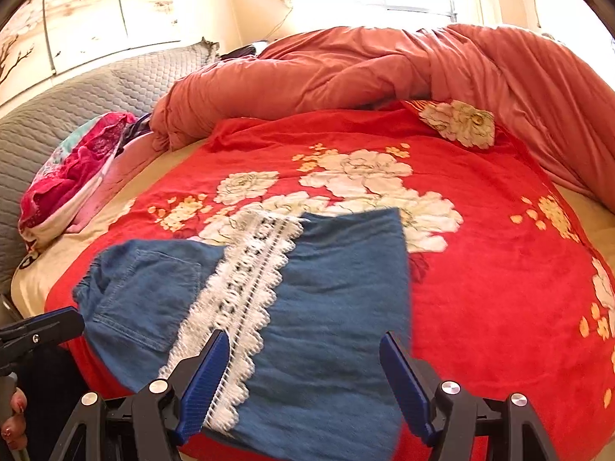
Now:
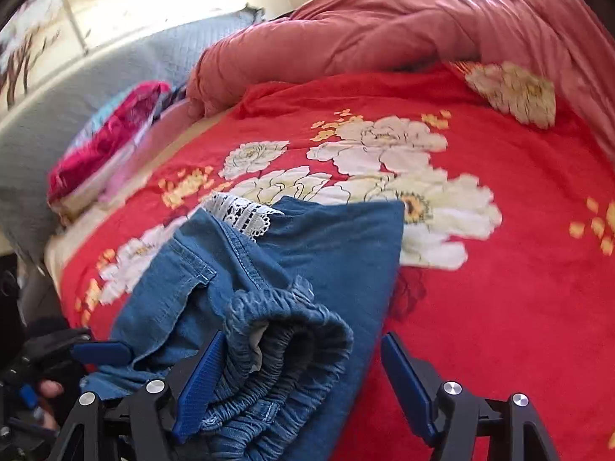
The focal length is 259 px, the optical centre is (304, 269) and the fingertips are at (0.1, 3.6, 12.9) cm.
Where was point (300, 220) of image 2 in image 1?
[327, 223]
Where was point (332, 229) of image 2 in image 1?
[352, 229]
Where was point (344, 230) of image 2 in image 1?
[364, 228]
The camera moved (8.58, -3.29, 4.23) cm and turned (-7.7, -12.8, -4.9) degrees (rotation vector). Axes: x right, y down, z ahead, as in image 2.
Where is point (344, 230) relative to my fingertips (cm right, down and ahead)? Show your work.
Same point in image 1: (364, 228)
Lens distortion: small
Without the rotation = (364, 228) rotated by (7.7, 12.8, 4.9) degrees = (438, 195)
Shift in x = 438 − 344 = 94 px
Pixels from centre = 438 − 304 = 134 px
Depth = (focal length × move right − pixels from centre × move ahead) ÷ shift = (259 × 8.58 − 134 × 4.23) ÷ 94 = (2222.22 − 566.82) ÷ 94 = 1655.4 ÷ 94 = 17.6 cm
Right of the camera = (x − centre x) × depth ÷ focal length = (344 − 304) × 17.6 ÷ 259 = 2.7 cm
Down from the camera = (y − centre y) × depth ÷ focal length = (230 − 269) × 17.6 ÷ 259 = -2.7 cm
Offset = (right, down, depth) − fingertips = (2.7, -2.7, 17.6) − (0.1, 3.6, 12.9) = (2.6, -6.3, 4.7) cm
If I closed now, would that point be between the fingertips? no
